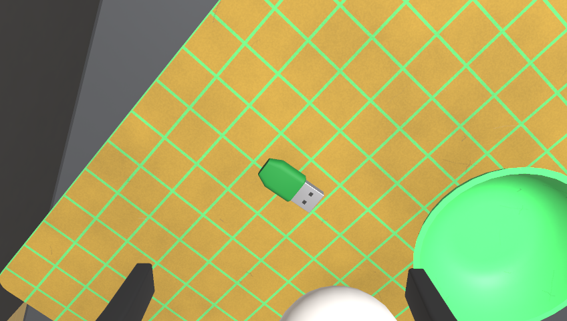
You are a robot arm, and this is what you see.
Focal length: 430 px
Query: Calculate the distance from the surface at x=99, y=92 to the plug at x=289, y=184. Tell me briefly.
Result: Close to 3.9 inches.
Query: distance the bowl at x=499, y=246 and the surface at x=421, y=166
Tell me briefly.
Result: Around 2.4 inches.
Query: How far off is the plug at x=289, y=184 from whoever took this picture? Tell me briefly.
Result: It's roughly 8.0 inches from the lens.
